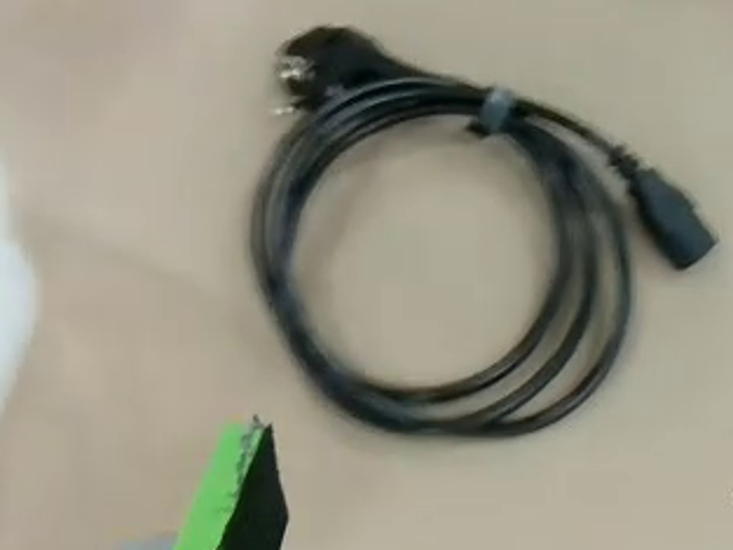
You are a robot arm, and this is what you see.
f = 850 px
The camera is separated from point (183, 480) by 0.336 m.
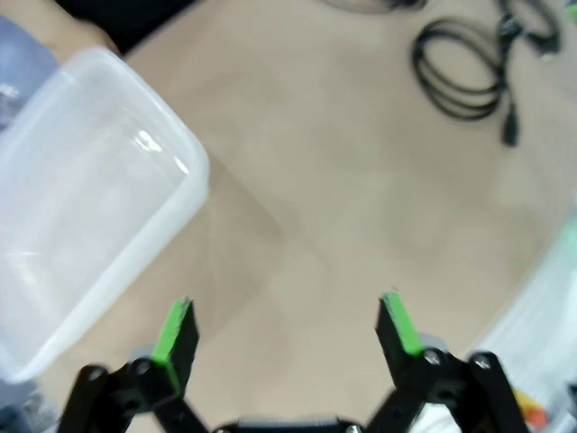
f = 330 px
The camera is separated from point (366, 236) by 0.356 m.
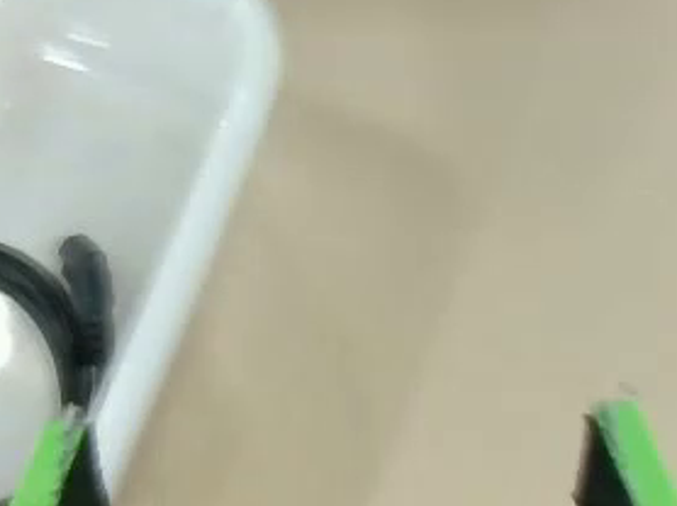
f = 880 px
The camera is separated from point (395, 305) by 0.410 m.
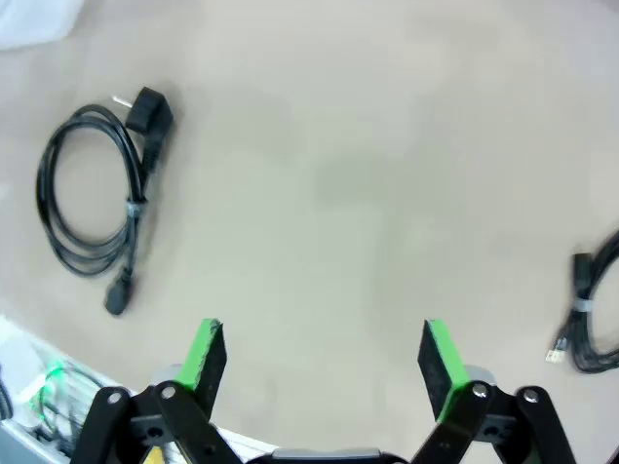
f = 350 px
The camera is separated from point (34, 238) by 0.311 m.
